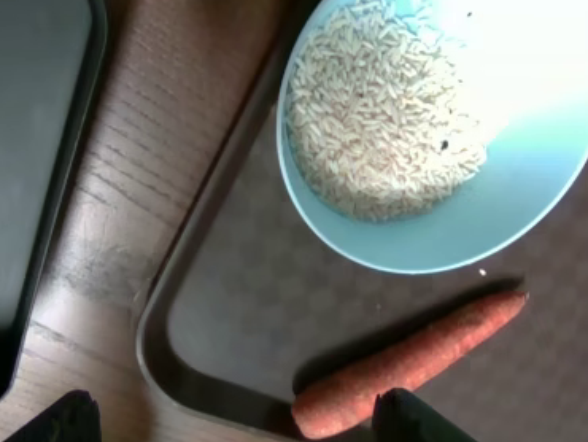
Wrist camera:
[request] To grasp the carrot, what opening width is needed? Measure in centimetres. Roughly is fine. Say it as you would aloud.
[reply] two centimetres
[request] Let me know the length of the carrot. Measure in centimetres. Roughly is fine. Say it as you would aloud.
[reply] thirteen centimetres
[request] For this image, determine the depth of the carrot. Measure in centimetres. Roughly is fine. Say it as you would aloud.
[reply] twenty-five centimetres
